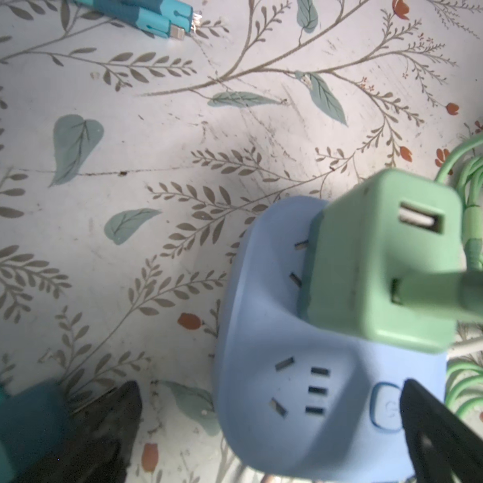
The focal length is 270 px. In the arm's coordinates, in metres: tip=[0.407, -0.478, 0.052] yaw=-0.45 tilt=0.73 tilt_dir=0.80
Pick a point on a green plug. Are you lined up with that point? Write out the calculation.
Green plug: pixel (380, 259)
Spot straight below the gripper: (266, 396)
Gap right in the image ≈ 0.013 m
Gap up in the image ≈ 0.039 m
Image right, in the arm's axes = (cos(yaw), sin(yaw)) = (cos(-0.45), sin(-0.45)) = (0.900, -0.435)
Image up, in the arm's axes = (-sin(yaw), cos(yaw)) = (0.435, 0.900)
Move = gap right * image right + gap up * image up = 0.013 * (0.900, -0.435) + 0.039 * (0.435, 0.900) = (0.029, 0.029) m
New position = tip + move = (0.407, -0.478) + (0.029, 0.029) = (0.436, -0.449) m
Distance to move = sqrt(0.029^2 + 0.029^2) = 0.041 m
Lined up (within 0.02 m)? 0.041 >= 0.02, so no
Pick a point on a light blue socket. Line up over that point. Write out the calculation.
Light blue socket: pixel (322, 376)
Spot straight below the gripper: (266, 396)
Gap right in the image ≈ 0.021 m
Gap up in the image ≈ 0.005 m
Image right, in the arm's axes = (cos(yaw), sin(yaw)) = (cos(-0.45), sin(-0.45)) = (0.900, -0.435)
Image up, in the arm's axes = (-sin(yaw), cos(yaw)) = (0.435, 0.900)
Move = gap right * image right + gap up * image up = 0.021 * (0.900, -0.435) + 0.005 * (0.435, 0.900) = (0.021, -0.005) m
New position = tip + move = (0.407, -0.478) + (0.021, -0.005) = (0.428, -0.483) m
Distance to move = sqrt(0.021^2 + (-0.005)^2) = 0.022 m
Lined up to begin with (within 0.02 m)? 0.022 >= 0.02, so no
